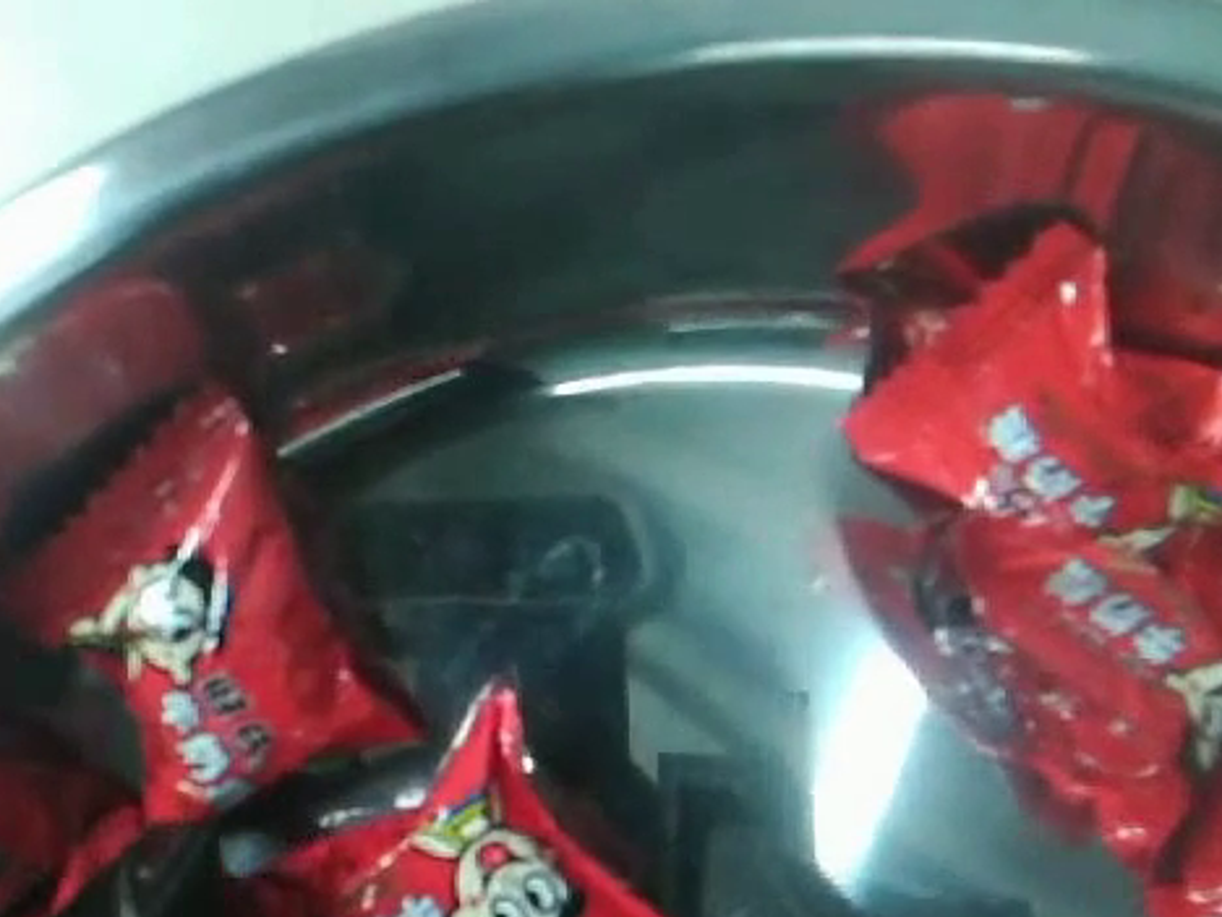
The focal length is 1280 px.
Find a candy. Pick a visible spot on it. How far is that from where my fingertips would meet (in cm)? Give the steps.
Where the fingertips would meet: pixel (466, 915), depth ≈ 12.0 cm
Candy: pixel (176, 581), depth ≈ 11.4 cm
Ahead = object depth - fingertip depth = 11.4 - 12.0 = -0.6 cm
Right of the fingertips ≈ -2.6 cm
Down from the fingertips ≈ -3.1 cm
Total distance = √(ahead² + right² + down²) = √((-0.6)² + (-2.6)² + (-3.1)²) = 4.1 cm
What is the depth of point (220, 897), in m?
0.12
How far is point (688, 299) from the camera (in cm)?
12.7
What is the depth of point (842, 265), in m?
0.12
